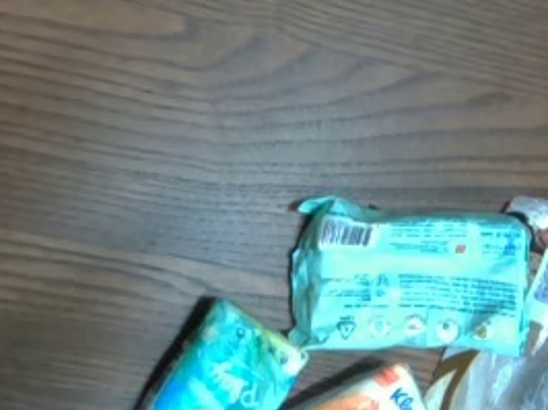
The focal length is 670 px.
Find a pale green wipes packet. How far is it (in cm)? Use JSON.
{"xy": [408, 281], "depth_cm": 33.1}
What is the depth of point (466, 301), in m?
0.332
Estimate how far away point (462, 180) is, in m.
0.366
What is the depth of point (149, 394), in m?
0.334
